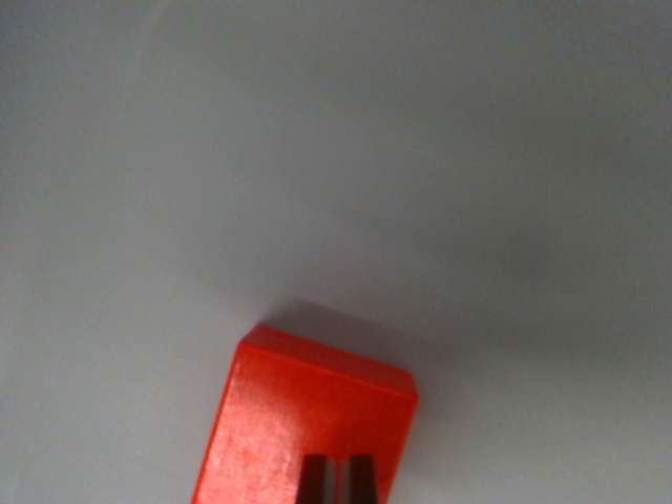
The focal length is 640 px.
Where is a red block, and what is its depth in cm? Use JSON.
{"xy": [299, 398], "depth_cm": 14.9}
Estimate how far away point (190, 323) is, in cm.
17.2
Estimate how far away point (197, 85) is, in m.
0.167
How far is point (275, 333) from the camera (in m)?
0.166
